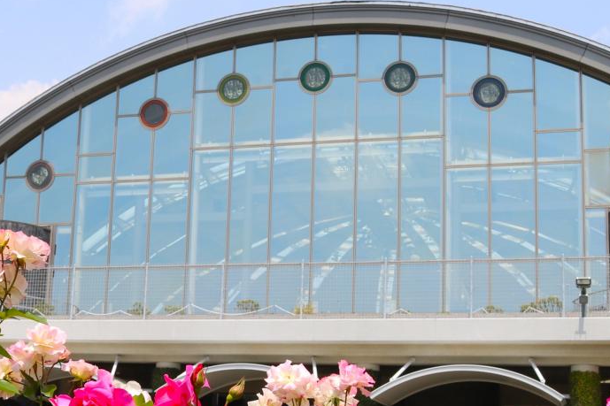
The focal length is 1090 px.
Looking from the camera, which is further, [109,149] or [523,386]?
[109,149]

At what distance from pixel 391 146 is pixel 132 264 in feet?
20.7

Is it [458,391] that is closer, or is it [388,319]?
[388,319]

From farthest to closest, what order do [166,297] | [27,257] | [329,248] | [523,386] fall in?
1. [329,248]
2. [166,297]
3. [523,386]
4. [27,257]

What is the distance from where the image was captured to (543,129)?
24534 mm

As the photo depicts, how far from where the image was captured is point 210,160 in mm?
25204

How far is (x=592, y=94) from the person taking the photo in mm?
24832

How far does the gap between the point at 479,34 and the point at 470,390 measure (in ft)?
25.8

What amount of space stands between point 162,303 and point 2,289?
58.5 feet

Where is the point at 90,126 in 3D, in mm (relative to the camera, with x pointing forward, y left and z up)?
(26160, 5187, 1884)

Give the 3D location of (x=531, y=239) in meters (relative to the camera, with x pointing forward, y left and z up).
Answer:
(23.67, -4.68, -0.79)

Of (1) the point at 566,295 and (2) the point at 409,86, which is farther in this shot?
(2) the point at 409,86

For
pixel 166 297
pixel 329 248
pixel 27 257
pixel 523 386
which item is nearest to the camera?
pixel 27 257

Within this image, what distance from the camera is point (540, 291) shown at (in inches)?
775

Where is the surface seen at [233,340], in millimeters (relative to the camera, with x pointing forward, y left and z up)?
(18767, 1238, -2373)

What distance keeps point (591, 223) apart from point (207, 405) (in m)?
8.93

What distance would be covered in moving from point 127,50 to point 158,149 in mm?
2451

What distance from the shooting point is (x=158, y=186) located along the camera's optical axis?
82.9 ft

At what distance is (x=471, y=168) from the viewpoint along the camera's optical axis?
79.6 feet

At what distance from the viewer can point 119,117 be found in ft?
85.7

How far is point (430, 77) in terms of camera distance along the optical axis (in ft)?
82.7

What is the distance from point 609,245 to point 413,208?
13.6 feet

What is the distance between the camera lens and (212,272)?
21.2m
